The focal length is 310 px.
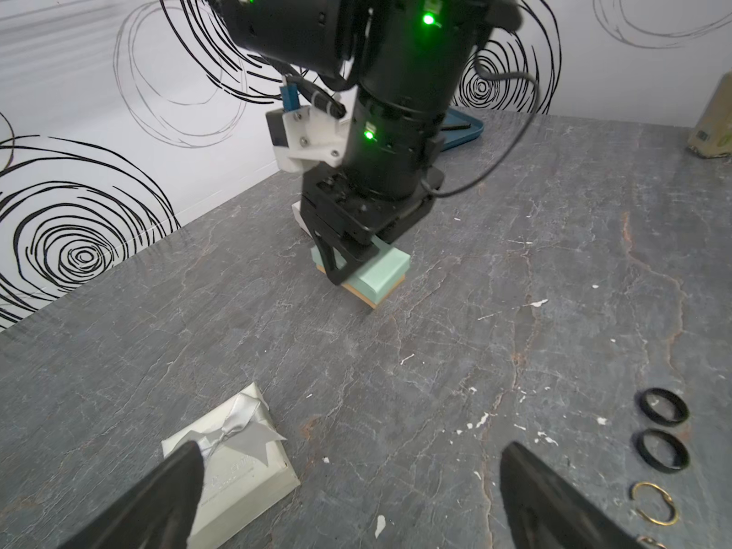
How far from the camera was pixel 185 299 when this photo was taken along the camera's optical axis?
384mm

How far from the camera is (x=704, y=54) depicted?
0.456 m

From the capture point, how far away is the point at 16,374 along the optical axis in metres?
0.342

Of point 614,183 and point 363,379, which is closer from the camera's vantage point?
point 363,379

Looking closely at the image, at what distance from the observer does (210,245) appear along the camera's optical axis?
0.464m

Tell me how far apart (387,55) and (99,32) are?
1.618 feet

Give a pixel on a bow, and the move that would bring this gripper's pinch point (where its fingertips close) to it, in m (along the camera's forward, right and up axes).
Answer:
(240,417), offset (0.123, -0.087, -0.046)

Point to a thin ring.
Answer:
(654, 503)

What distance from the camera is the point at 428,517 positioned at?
19.7 centimetres

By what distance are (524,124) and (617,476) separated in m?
0.504

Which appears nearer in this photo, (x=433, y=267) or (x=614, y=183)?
(x=433, y=267)

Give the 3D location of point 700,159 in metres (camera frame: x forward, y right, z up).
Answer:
(0.408, 0.422, 0.137)

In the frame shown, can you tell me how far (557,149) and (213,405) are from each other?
563 mm

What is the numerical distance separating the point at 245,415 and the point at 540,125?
0.615 metres

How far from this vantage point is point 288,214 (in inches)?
19.23

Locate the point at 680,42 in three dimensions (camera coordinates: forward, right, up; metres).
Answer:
(0.465, 0.451, 0.313)

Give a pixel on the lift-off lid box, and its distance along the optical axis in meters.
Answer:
[380, 280], 0.265 meters

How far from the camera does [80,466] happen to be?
0.254 metres

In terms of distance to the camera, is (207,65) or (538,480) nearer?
(538,480)

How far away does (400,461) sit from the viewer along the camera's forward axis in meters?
0.222

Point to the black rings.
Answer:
(666, 451)
